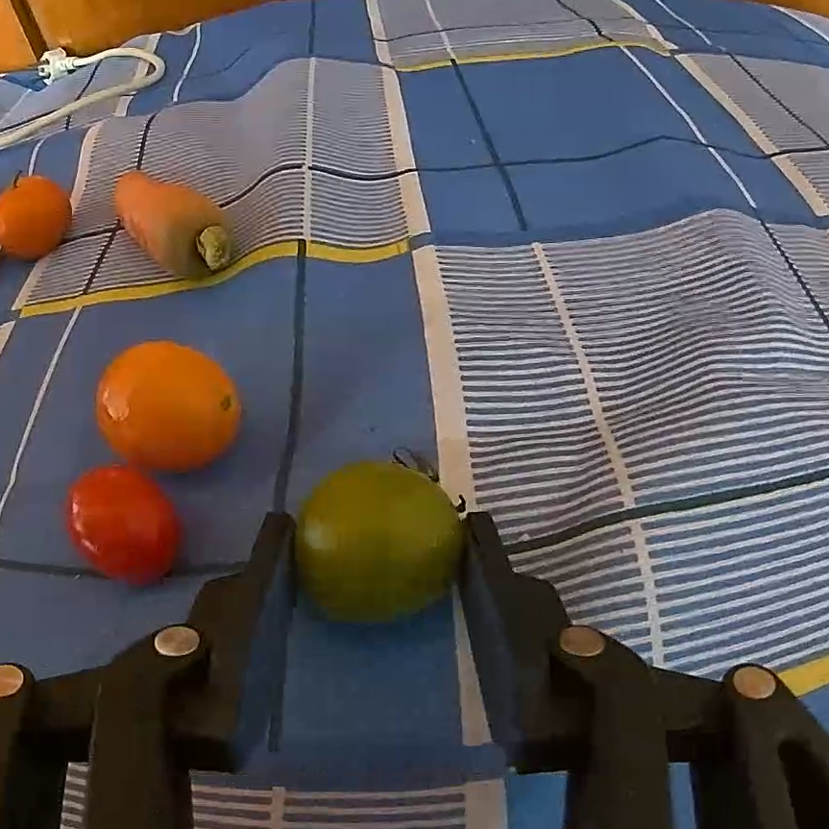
### If the carrot were mistakenly moved to exactly where the orange-yellow fruit at (x=29, y=218) is, would it shift to the left or right?
left

### Turn the picture upside down. Is the orange-yellow fruit at (x=29, y=218) now to the left or right of the green tomato at (x=380, y=534)?
right

### If the carrot were shoved to the left across the picture, would it head toward the edge or the middle?
the edge

### If the green tomato at (x=380, y=534) were knocked directly away from the large orange at (x=167, y=409), would it slide toward the left or right edge of the picture?
right

### Suppose the left side of the image were blacked out. Would the large orange at (x=167, y=409) be hidden?
yes

